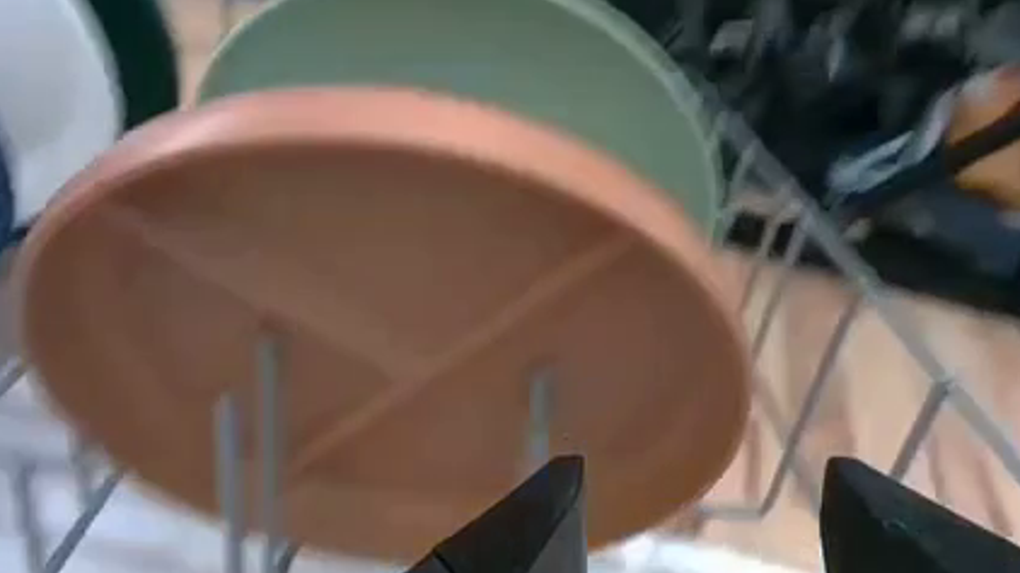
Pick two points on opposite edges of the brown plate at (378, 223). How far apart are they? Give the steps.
Physical size ≈ 16.4 cm
Edges: (22, 322), (735, 322)
Size in pixels = 735 - 22 = 713 px
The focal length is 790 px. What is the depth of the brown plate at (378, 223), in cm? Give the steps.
Distance = focal length · physical size / size in pixels = 790 · 16.4 / 713 = 18.2 cm
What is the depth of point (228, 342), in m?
0.214
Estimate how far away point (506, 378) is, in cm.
22.6
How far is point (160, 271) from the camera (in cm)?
18.4
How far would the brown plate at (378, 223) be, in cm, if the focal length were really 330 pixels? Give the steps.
Distance = focal length · physical size / size in pixels = 330 · 16.4 / 713 = 7.6 cm
